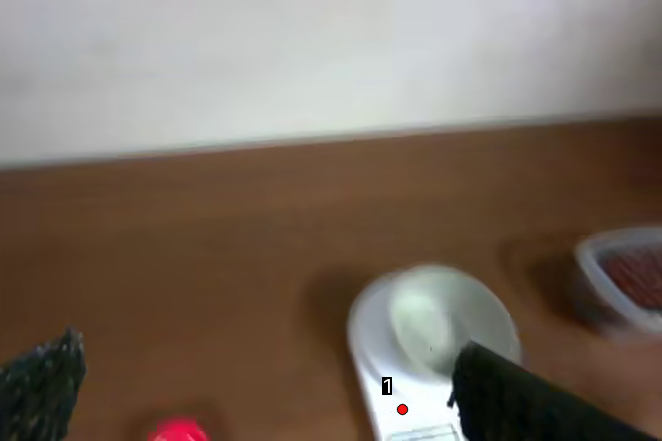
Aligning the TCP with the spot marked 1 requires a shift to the right.
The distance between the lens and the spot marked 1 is 38.7 cm.
